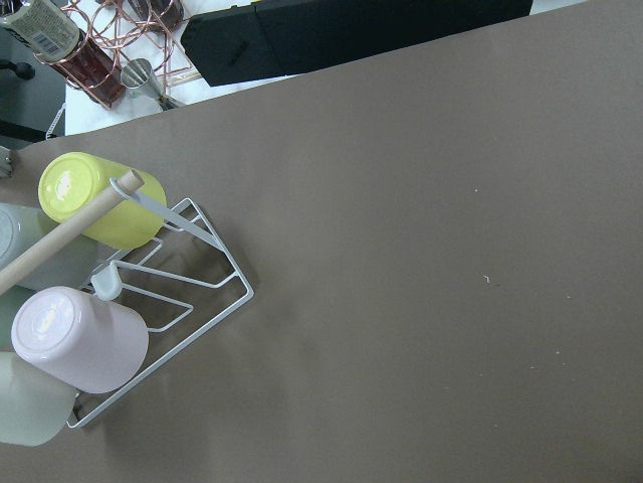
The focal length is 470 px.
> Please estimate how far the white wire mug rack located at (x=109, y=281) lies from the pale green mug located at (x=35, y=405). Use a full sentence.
The estimated distance from the pale green mug located at (x=35, y=405) to the white wire mug rack located at (x=109, y=281) is 12.8 centimeters.
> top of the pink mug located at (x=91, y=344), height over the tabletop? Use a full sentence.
The top of the pink mug located at (x=91, y=344) is 16.4 centimeters above the tabletop.
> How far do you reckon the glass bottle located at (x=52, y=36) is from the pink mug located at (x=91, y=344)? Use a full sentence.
Measured in 3D, the distance from the glass bottle located at (x=52, y=36) to the pink mug located at (x=91, y=344) is 44.5 centimeters.
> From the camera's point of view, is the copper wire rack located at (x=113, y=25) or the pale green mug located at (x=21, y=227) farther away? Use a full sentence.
Seen from the camera, of the pale green mug located at (x=21, y=227) and the copper wire rack located at (x=113, y=25) the further one is the copper wire rack.
